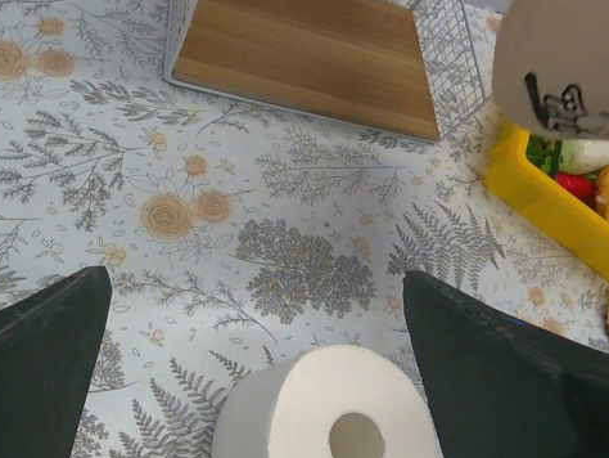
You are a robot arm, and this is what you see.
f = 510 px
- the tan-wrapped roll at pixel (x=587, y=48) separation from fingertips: 0.240 meters
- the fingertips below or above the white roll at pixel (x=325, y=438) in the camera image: above
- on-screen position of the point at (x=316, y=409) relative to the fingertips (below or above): below
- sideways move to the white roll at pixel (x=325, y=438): right: 0.037 meters
